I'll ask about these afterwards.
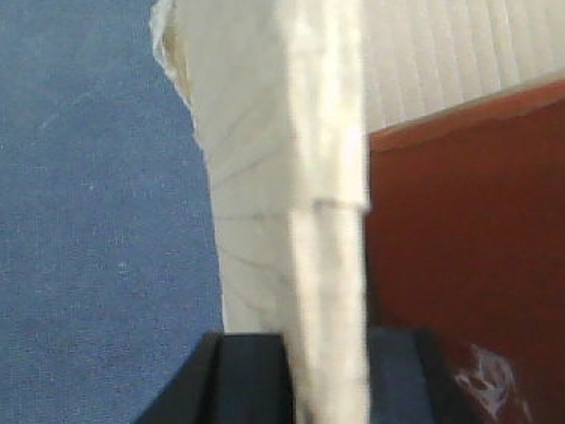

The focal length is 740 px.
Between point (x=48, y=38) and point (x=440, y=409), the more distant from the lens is point (x=48, y=38).
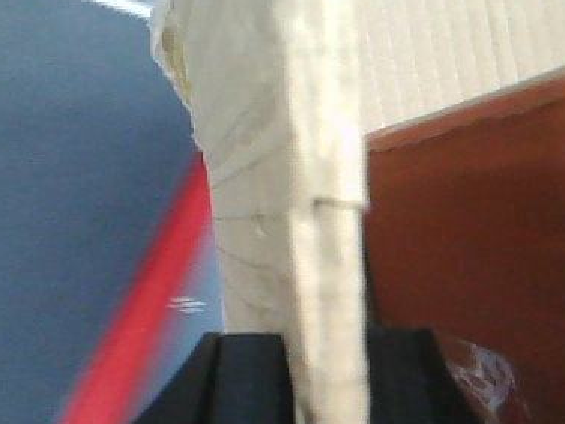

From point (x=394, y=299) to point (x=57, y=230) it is 16 in.
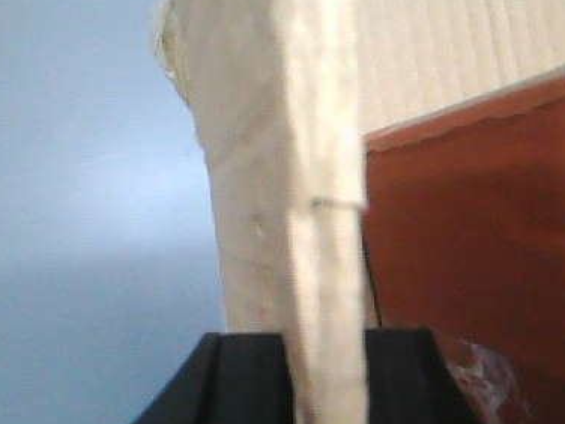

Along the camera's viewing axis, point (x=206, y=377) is 4 in out.
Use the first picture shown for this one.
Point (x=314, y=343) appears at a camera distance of 3 in.
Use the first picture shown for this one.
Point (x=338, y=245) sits 3 in from the camera.
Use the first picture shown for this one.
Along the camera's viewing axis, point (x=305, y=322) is 3 in out.
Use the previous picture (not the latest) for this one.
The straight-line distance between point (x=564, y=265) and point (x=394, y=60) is 6 in.
